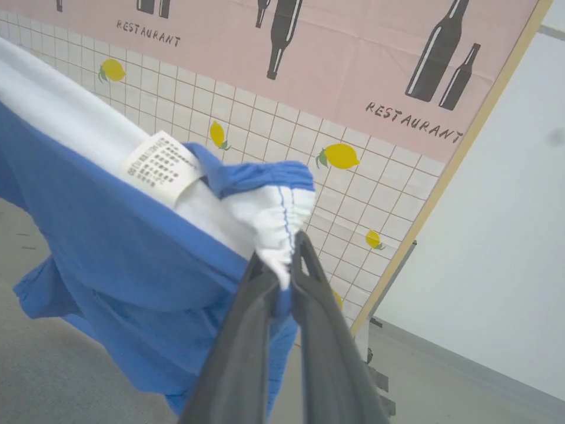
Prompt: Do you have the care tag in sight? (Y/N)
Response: Y

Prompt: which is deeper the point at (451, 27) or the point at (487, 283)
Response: The point at (487, 283)

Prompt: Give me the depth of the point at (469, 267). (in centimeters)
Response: ~74.0 cm

